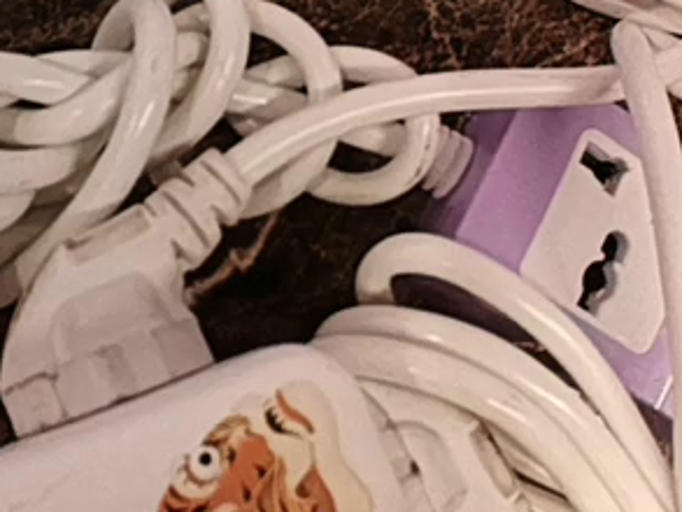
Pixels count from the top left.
Distance of the spot at pixel 555,31 from the lens? (Unit: cm) Leave out the unit.
18
what depth is the spot at pixel 94,173 at
(Unit: cm) Leave out the unit.
13
How far is the spot at pixel 555,31 from the spot at pixel 669,373? (Unit: cm) Leave out the unit.
8
Report the depth value at the spot at pixel 192,250. (Unit: cm) Leave out the unit.
13
Which one is deeper in the image, the spot at pixel 87,368 or the spot at pixel 669,373?
spot at pixel 669,373
How far from the camera would you say the spot at pixel 662,189 is? (Unit: cm) Leave out the unit.
12
Checking: how far is the spot at pixel 580,89 from my camera right now? (Unit: cm) Leave out the unit.
14
